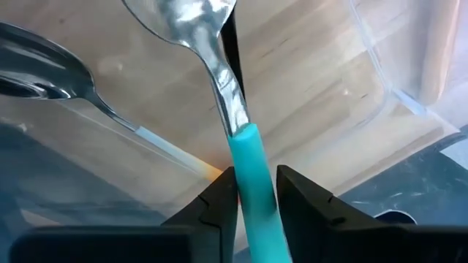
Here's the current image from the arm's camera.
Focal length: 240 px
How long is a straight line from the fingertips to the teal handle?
approximately 2.0 cm

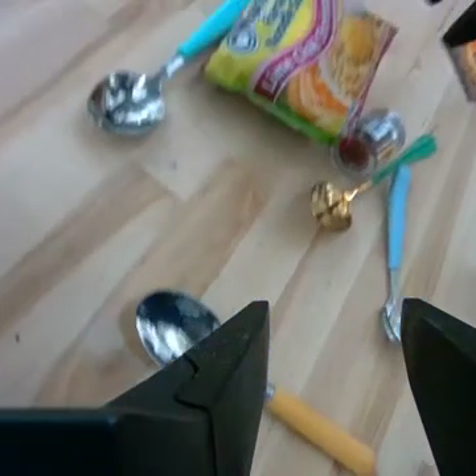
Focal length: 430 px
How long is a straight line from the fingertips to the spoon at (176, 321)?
approximately 14.2 cm

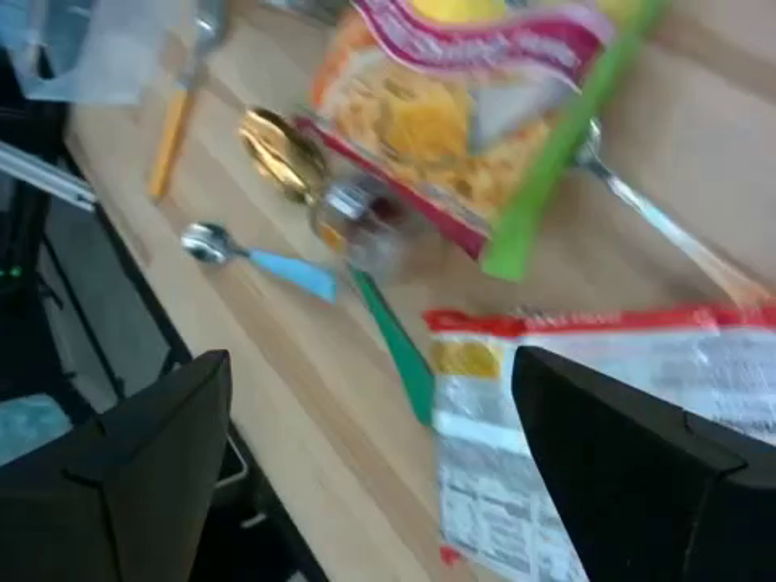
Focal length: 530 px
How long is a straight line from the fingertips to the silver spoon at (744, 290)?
approximately 14.2 cm

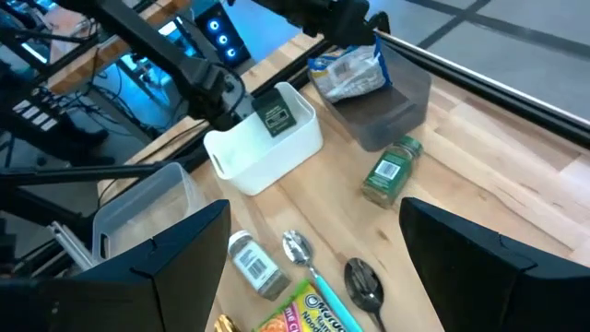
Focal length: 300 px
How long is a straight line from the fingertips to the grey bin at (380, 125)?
approximately 37.5 cm

